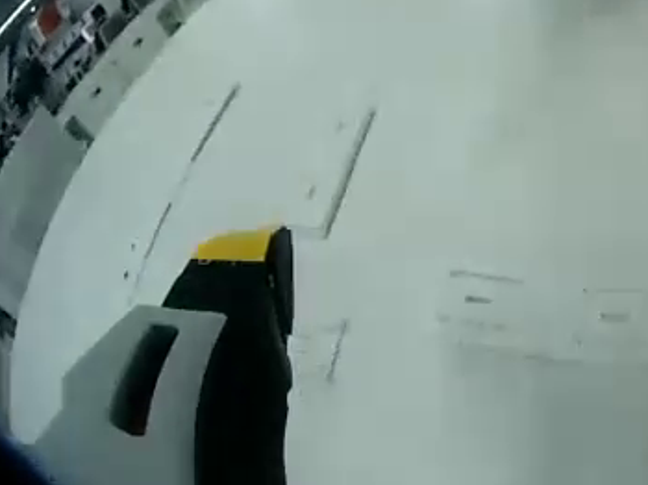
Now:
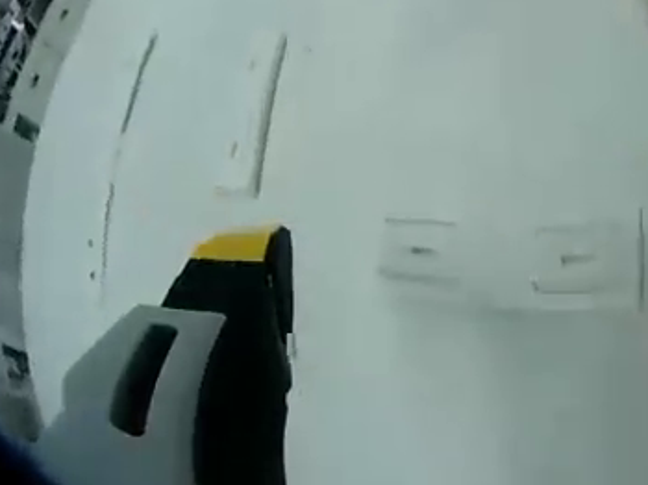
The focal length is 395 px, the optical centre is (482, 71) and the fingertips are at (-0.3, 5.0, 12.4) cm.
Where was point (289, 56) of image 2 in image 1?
[376, 123]
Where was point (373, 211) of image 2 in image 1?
[435, 262]
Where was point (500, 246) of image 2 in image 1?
[549, 302]
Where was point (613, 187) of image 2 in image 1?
out of view
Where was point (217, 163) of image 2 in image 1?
[292, 202]
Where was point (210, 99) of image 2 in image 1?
[291, 147]
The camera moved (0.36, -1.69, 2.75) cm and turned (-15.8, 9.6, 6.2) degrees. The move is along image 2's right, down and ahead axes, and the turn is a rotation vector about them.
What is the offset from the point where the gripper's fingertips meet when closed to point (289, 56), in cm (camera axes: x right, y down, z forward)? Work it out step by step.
Match in image 1: (376, 123)
Lens distortion: too large to triangulate
Depth ≈ 23.7 cm
Right of the camera ≈ -12.7 cm
Down from the camera ≈ -1.0 cm
From the fingertips = (right, down, depth) - fingertips = (-12.7, -1.0, 23.7) - (-0.3, 5.0, 12.4) = (-12.4, -6.0, 11.3) cm
Between the fingers? no
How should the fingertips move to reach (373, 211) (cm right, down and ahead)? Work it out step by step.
Match in image 1: (435, 262)
Lens distortion: too large to triangulate
Depth ≈ 16.8 cm
Right of the camera ≈ -5.0 cm
Down from the camera ≈ 6.5 cm
From the fingertips = (right, down, depth) - fingertips = (-5.0, 6.5, 16.8) - (-0.3, 5.0, 12.4) = (-4.7, 1.5, 4.4) cm
Between the fingers? no
